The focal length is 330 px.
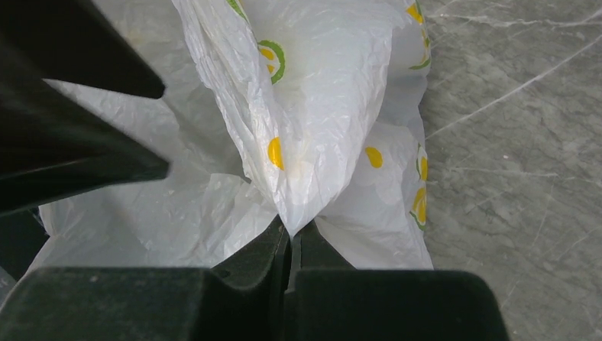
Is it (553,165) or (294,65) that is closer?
(294,65)

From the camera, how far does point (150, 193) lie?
25.9cm

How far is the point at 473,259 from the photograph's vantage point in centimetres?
28.9

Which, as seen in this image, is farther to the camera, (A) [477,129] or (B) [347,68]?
(A) [477,129]

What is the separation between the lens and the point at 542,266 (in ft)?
0.926

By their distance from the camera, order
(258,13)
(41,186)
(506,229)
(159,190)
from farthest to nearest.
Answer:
(506,229)
(159,190)
(258,13)
(41,186)

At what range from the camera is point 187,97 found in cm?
30.7

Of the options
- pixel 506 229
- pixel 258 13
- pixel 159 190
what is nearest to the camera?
pixel 258 13

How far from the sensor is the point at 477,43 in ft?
1.018

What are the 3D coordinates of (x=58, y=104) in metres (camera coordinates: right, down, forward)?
(-0.084, -0.023, 0.115)

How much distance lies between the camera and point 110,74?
183 mm

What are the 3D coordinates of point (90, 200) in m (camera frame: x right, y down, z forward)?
(-0.152, 0.022, 0.241)

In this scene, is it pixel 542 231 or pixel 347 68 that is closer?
pixel 347 68

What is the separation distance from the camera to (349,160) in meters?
0.128

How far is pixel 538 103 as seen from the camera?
0.298 metres

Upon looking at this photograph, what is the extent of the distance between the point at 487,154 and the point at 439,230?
0.083 metres

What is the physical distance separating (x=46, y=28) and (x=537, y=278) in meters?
0.381

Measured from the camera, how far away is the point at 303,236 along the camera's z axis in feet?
0.343

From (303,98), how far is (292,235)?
0.062 meters

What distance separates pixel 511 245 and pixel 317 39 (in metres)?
0.255

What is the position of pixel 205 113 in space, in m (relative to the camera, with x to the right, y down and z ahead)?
(-0.086, -0.052, 0.302)

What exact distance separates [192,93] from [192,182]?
0.089m

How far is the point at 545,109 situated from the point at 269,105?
0.294 metres
